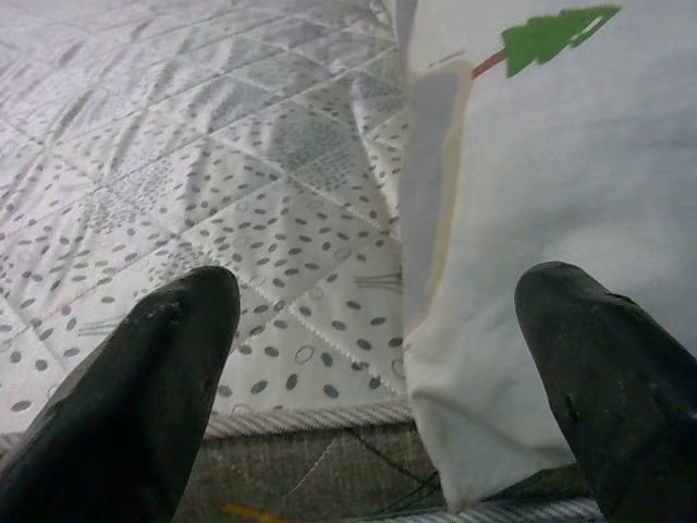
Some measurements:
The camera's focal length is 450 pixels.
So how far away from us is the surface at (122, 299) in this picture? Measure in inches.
10 in.
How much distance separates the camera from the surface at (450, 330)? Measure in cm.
18 cm.
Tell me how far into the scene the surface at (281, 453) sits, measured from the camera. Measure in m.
0.21 m.
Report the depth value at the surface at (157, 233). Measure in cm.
30 cm.
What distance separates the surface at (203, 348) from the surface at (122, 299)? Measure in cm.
21 cm.
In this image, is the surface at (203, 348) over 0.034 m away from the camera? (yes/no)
Yes.
